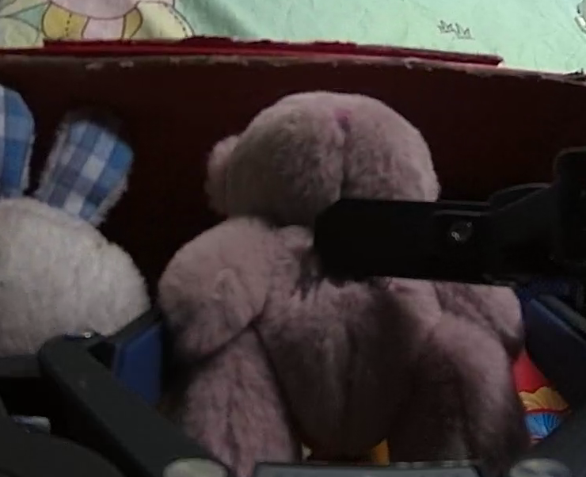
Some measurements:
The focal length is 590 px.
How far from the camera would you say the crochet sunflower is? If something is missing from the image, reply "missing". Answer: missing
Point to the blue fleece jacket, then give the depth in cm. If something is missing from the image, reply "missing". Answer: missing
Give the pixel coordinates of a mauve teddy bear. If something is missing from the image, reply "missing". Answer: (321, 345)
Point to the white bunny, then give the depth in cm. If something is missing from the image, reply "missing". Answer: (13, 257), 13.9 cm
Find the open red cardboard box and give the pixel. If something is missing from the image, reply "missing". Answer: (275, 76)
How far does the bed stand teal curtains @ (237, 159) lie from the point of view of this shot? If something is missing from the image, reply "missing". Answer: missing
